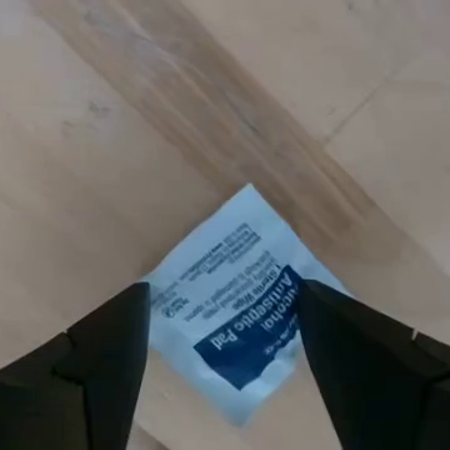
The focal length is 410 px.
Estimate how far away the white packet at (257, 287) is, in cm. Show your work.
Physical span ≈ 4.7 cm
Edge pixels: (174, 369), (303, 244)
Apparent span = √((303 - 174)² + (369 - 244)²) = 180 px
Depth = focal length · physical span / apparent span = 410 · 4.7 / 180 = 10.7 cm
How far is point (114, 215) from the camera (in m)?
0.10
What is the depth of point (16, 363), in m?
0.06
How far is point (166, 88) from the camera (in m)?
0.09
